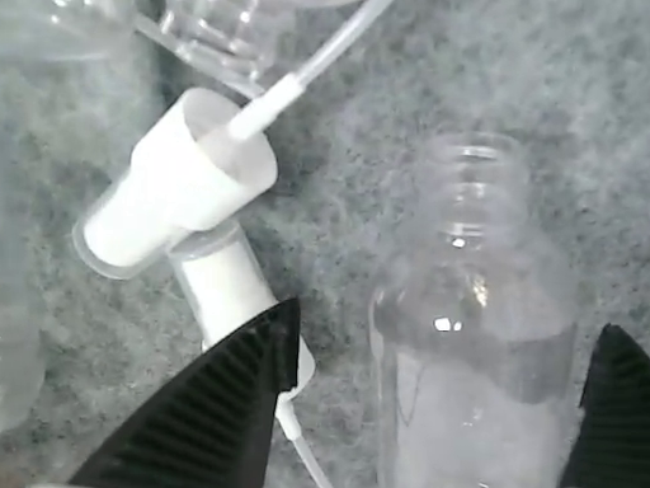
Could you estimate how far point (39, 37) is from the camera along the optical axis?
0.118m

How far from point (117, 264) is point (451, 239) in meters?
0.074

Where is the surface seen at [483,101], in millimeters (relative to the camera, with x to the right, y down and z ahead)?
(32, -29, 115)

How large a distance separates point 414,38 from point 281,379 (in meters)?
0.074

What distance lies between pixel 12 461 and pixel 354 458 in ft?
0.345

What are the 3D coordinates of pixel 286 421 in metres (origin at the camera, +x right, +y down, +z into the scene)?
(-0.010, 0.048, 0.157)

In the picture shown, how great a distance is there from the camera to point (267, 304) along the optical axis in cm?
13.2

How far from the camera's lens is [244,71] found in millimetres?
118

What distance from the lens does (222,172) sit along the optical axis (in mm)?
105

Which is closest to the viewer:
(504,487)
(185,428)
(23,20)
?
(185,428)

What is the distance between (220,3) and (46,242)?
7.2 cm

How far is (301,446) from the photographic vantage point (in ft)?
0.544

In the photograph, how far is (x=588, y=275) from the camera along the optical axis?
0.427ft

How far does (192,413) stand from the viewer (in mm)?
97

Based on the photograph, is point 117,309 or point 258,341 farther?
point 117,309

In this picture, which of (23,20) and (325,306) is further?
(325,306)

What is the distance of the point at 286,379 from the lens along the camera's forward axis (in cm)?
12.1

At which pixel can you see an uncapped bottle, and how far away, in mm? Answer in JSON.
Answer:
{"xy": [472, 356], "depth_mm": 140}
